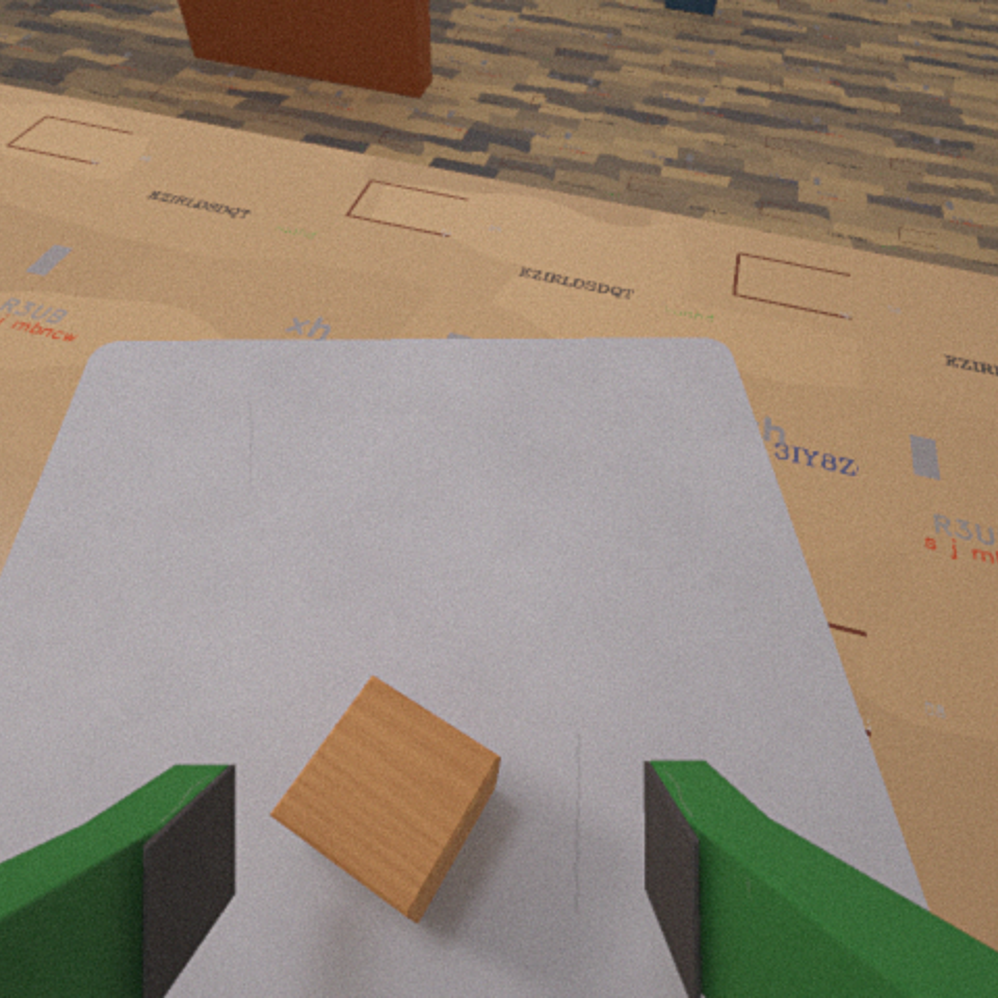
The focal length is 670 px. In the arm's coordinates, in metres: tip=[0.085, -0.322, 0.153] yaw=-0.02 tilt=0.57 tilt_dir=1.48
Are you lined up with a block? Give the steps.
Block: pixel (391, 797)
Where the gripper would land: (449, 871)
Error right in the picture ≈ -0.011 m
Error up in the picture ≈ 0.011 m
Picture right, in the arm's axes = (cos(yaw), sin(yaw)) = (cos(-0.02), sin(-0.02)) = (1.000, -0.020)
Picture up, in the arm's axes = (-sin(yaw), cos(yaw)) = (0.020, 1.000)
Move = error right * picture right + error up * picture up = -0.011 * (1.000, -0.020) + 0.011 * (0.020, 1.000) = (-0.011, 0.011) m
New position = tip + move = (0.085, -0.322) + (-0.011, 0.011) = (0.074, -0.311) m
Distance to move = sqrt((-0.011)^2 + 0.011^2) = 0.016 m
Lined up (within 0.02 m)? 0.016 < 0.02, so yes
